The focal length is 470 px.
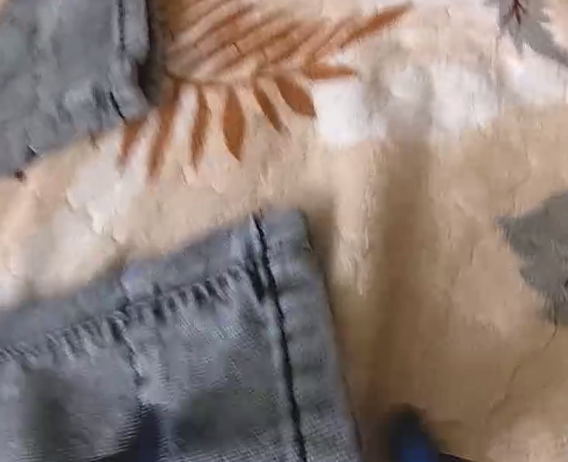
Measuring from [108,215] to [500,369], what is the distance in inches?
6.00

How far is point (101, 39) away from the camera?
0.742ft

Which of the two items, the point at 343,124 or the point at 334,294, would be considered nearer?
the point at 334,294

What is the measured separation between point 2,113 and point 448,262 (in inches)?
9.53

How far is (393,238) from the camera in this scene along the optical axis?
150 millimetres

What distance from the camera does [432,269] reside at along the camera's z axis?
142mm

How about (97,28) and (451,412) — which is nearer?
(451,412)

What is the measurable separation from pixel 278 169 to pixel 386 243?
5.0 cm

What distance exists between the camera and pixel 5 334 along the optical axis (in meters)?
0.160

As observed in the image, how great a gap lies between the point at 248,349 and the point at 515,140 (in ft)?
0.395

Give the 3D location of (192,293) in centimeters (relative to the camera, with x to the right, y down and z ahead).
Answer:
(-2.8, 1.9, 14.5)

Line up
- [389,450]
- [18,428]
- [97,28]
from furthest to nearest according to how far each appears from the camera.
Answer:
[97,28] → [18,428] → [389,450]

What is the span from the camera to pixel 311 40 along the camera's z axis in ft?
0.669

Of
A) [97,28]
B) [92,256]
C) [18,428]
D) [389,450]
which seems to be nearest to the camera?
[389,450]

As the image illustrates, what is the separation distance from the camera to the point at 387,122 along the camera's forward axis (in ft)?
0.569

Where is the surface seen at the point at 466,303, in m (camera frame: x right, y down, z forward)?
(0.055, 0.021, 0.135)

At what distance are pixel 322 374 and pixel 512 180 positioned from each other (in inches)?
3.70

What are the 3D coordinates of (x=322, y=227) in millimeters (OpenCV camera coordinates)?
(13, -1, 157)

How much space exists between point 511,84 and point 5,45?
0.291 metres

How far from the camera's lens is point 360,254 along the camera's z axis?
0.489ft

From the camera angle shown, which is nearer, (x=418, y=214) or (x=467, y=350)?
(x=467, y=350)

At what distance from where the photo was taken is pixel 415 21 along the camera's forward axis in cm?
19.7

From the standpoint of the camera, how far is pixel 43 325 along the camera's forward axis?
0.514 feet
